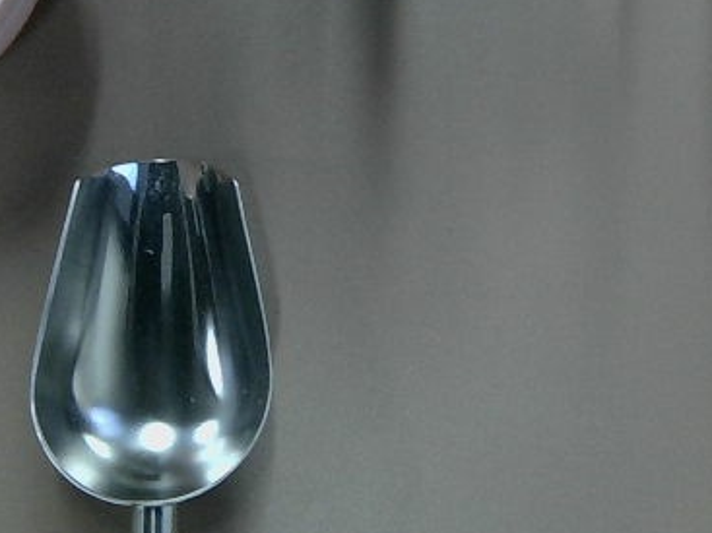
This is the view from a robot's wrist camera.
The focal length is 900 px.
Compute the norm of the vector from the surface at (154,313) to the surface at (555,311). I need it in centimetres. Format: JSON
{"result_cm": 18}

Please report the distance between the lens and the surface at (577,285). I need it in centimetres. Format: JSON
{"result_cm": 41}

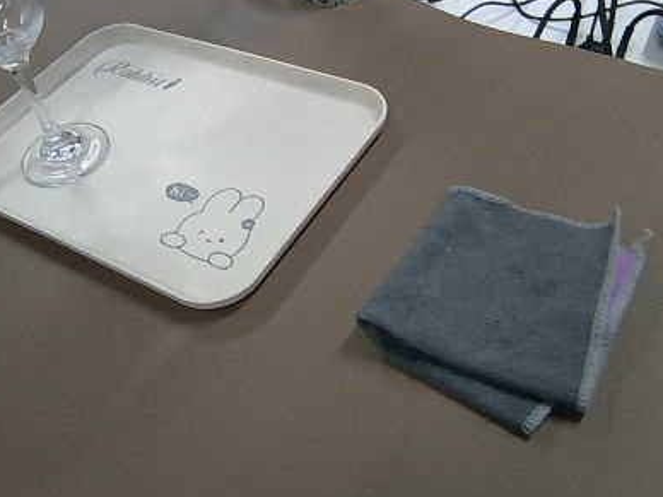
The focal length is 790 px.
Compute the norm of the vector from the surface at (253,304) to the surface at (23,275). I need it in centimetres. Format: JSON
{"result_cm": 17}

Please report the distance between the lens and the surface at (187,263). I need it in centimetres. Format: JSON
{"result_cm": 51}

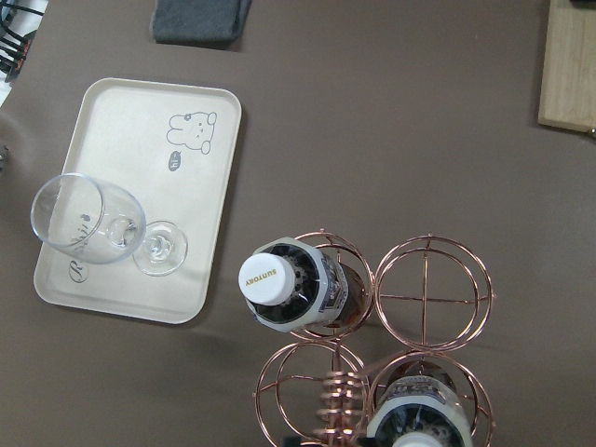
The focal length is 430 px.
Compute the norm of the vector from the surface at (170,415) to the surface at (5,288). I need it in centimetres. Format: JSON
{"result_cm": 27}

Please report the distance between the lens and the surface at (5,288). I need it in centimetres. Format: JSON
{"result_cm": 55}

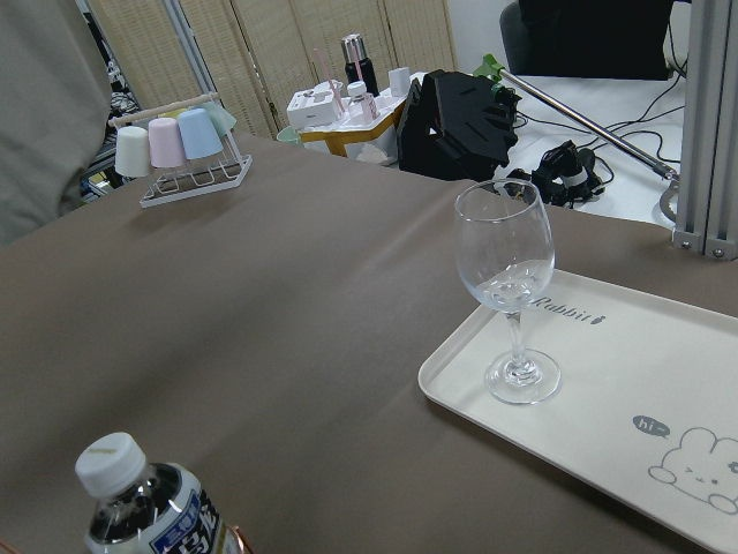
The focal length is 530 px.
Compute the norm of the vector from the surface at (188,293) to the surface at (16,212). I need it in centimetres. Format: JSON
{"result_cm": 119}

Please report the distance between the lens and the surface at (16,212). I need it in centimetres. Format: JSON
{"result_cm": 164}

